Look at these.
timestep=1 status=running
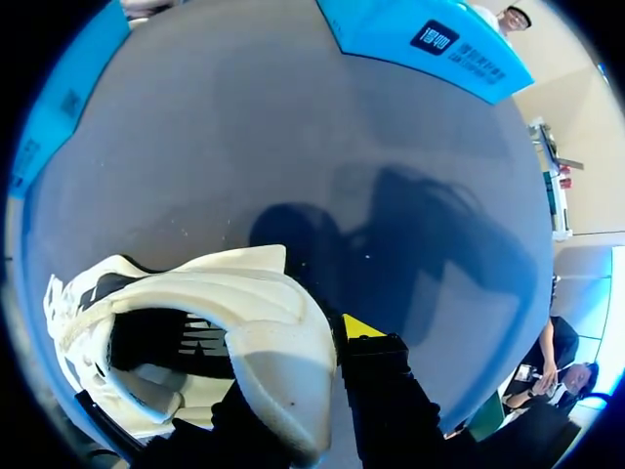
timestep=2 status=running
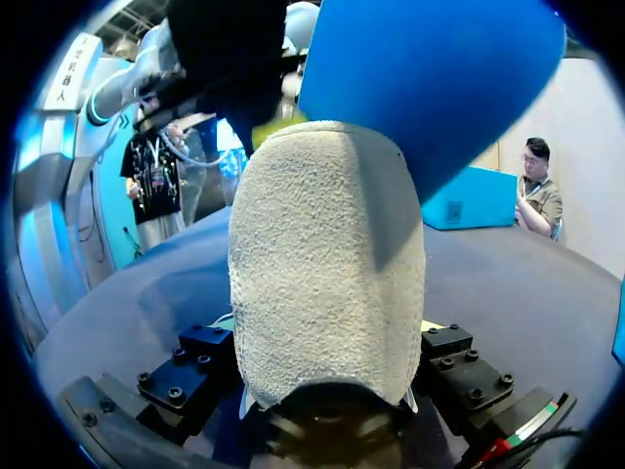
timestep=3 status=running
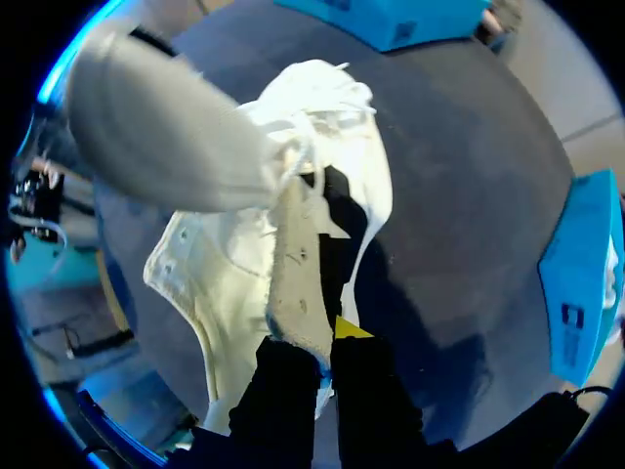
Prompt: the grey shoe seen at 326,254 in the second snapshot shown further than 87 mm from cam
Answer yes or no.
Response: no

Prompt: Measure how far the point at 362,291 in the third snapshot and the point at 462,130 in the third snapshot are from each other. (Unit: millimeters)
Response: 247 mm

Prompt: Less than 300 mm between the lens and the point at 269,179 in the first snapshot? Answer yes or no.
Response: yes

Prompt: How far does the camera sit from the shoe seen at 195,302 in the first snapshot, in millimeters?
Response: 73 mm

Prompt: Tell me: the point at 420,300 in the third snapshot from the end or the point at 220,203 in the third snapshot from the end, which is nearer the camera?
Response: the point at 220,203 in the third snapshot from the end

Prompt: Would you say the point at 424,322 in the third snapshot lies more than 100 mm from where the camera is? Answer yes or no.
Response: yes

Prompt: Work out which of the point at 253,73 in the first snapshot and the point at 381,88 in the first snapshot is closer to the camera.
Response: the point at 253,73 in the first snapshot

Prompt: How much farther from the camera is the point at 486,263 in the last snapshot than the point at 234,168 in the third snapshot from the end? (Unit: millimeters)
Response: 52 mm

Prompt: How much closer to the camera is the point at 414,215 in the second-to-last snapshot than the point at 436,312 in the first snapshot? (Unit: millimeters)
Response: 124 mm

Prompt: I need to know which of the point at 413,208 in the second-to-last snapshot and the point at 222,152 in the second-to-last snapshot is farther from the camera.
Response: the point at 222,152 in the second-to-last snapshot

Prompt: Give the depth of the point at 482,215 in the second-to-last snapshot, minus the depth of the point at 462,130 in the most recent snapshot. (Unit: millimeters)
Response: 180 mm

